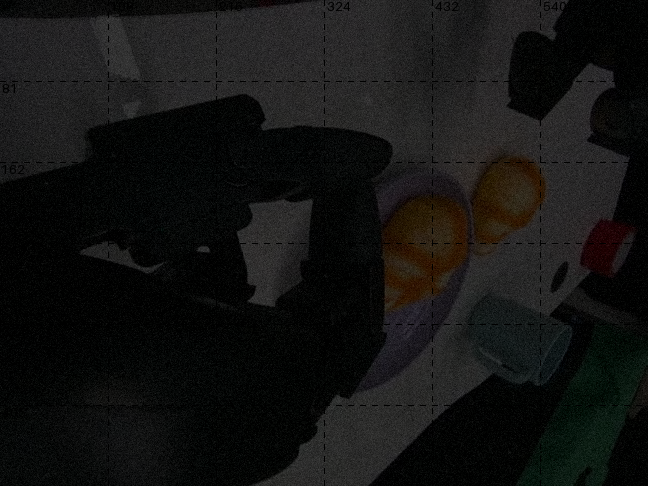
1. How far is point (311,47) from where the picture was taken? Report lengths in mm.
224 millimeters
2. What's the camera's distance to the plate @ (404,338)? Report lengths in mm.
383 millimeters
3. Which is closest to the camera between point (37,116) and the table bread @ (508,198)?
Point (37,116)
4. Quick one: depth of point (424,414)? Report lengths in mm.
519 millimeters
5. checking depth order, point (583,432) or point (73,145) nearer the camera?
Point (73,145)
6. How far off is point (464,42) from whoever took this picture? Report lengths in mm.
304 millimeters
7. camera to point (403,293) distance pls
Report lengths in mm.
317 millimeters
